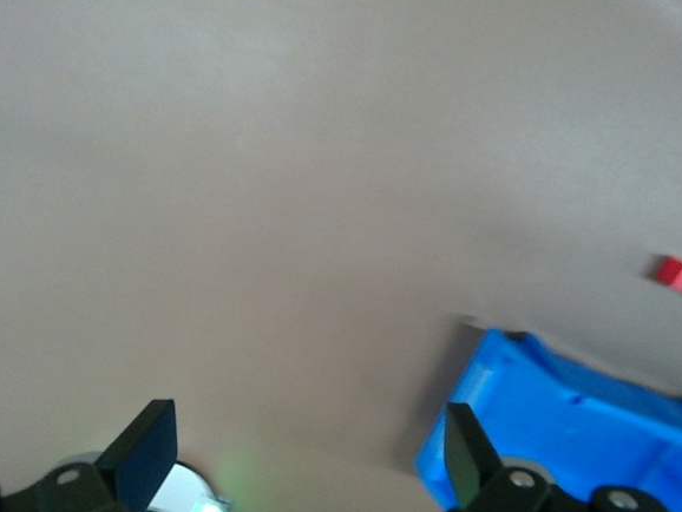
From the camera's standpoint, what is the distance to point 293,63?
21.40 inches

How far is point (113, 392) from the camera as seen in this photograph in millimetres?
682

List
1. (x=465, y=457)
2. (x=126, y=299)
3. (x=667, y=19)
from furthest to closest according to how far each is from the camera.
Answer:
(x=126, y=299)
(x=667, y=19)
(x=465, y=457)

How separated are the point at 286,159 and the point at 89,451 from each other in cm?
56.0

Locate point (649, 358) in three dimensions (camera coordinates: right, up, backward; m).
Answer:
(0.431, -0.143, -0.633)

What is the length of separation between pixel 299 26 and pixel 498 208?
32.9 cm

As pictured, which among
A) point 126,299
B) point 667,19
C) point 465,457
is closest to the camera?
point 465,457

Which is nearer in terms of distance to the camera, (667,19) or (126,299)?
(667,19)

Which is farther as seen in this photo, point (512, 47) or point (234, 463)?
point (234, 463)

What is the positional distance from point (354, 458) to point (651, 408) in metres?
0.406

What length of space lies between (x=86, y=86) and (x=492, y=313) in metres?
0.597

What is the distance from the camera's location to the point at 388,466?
696 millimetres

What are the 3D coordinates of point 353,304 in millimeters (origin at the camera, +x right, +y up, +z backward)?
(17, -67, -626)

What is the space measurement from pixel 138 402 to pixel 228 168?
0.384 meters

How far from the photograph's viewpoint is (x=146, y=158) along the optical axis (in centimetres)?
58.2

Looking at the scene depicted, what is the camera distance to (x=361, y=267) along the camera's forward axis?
0.611 m

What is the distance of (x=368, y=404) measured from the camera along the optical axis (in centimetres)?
66.7

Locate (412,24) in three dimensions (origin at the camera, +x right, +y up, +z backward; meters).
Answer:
(0.082, 0.268, -0.528)

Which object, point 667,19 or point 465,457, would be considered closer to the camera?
point 465,457

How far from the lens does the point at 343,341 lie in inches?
25.25

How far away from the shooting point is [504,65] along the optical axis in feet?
1.766

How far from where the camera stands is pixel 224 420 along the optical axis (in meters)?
0.686

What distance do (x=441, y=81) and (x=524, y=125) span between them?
115 mm
